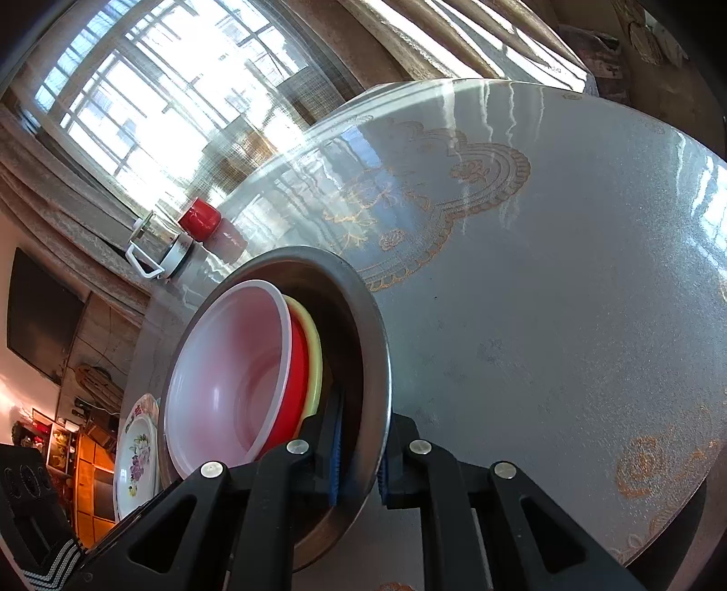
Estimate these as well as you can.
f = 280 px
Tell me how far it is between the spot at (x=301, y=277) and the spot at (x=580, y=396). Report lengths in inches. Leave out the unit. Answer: 5.9
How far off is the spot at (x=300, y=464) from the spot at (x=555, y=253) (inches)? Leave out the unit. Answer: 6.4
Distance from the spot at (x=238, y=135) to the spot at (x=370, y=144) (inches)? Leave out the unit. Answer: 31.7
